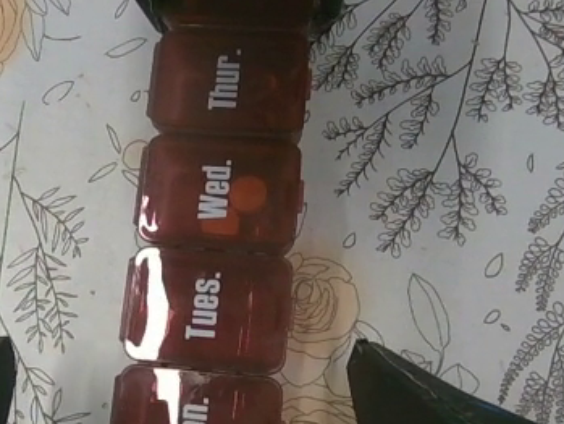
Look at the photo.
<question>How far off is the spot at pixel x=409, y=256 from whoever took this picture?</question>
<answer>17.2 cm.</answer>
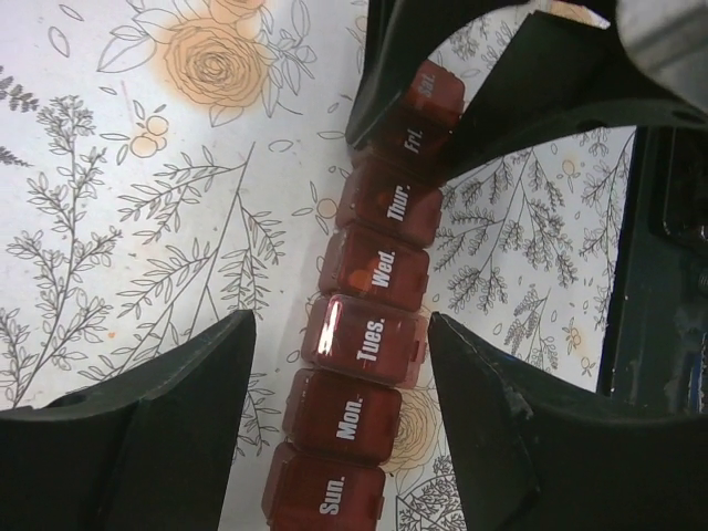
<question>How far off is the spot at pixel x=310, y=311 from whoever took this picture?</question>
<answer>18.0 cm.</answer>
